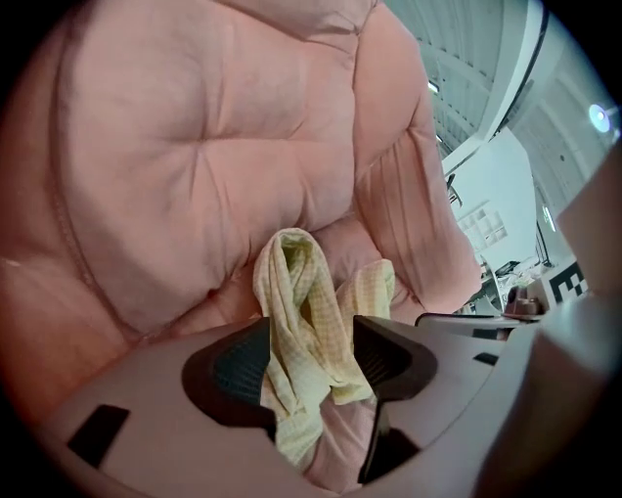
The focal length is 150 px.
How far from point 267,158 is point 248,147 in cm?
2.5

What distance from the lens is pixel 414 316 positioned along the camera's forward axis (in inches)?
10.81

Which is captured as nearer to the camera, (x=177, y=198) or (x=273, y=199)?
(x=177, y=198)

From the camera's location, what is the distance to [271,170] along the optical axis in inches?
6.08

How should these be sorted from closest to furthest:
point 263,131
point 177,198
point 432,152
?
1. point 177,198
2. point 263,131
3. point 432,152

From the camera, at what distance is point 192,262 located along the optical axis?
0.109 meters

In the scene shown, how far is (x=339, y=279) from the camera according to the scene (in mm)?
243

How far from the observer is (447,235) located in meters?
0.229

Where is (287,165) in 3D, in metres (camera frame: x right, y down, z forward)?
(-0.030, -0.103, 0.166)

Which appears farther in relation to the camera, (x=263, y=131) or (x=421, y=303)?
(x=421, y=303)

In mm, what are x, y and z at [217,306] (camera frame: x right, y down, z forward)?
(-106, 66, 145)

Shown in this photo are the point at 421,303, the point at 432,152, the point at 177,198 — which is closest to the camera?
the point at 177,198

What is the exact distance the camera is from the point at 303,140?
16.6 cm

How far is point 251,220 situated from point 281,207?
4.2 cm

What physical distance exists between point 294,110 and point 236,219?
146 millimetres

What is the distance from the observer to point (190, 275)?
10.8 centimetres

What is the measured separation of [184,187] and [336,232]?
0.774 ft

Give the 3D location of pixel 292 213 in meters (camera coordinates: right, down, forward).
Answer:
(-0.024, -0.048, 0.195)

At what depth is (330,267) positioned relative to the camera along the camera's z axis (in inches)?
9.55

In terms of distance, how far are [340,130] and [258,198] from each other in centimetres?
16.6

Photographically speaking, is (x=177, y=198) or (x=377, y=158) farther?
(x=377, y=158)

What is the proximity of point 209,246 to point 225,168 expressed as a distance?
0.245 ft

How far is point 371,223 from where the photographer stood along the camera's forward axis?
0.934ft
